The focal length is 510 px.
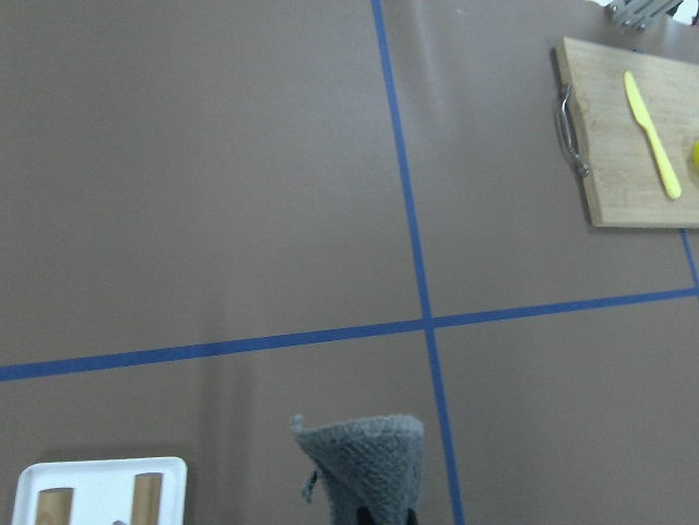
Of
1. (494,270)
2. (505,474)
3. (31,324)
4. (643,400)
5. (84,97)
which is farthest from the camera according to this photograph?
(643,400)

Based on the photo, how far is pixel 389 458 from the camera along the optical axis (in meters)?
0.143

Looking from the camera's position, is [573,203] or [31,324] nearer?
[31,324]

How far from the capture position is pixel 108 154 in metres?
0.409

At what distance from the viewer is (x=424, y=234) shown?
50.4cm

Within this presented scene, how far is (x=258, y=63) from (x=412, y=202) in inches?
7.78

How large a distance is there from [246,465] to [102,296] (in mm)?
169

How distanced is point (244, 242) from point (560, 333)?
0.344 meters

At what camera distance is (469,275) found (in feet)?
1.681

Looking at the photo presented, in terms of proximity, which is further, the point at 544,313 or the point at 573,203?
the point at 573,203

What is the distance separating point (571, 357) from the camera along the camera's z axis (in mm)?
536

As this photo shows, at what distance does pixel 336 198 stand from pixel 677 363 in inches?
17.72

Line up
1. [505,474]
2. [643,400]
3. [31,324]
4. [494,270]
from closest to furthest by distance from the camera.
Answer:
[31,324] → [505,474] → [494,270] → [643,400]

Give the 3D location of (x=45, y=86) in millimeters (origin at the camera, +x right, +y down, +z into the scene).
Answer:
(-242, -142, 402)

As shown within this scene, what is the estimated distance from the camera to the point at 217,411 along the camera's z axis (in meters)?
0.394

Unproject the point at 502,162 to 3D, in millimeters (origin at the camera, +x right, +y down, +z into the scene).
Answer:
(170, -114, 564)

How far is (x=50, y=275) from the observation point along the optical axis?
37.3cm

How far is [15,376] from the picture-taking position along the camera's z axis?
13.80 inches

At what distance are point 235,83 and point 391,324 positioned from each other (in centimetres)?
26.3

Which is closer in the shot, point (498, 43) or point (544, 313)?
point (544, 313)

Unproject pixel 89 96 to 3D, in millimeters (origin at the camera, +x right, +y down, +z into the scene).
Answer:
(-213, -137, 414)

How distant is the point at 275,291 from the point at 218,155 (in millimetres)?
129

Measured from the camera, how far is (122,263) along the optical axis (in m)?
0.394
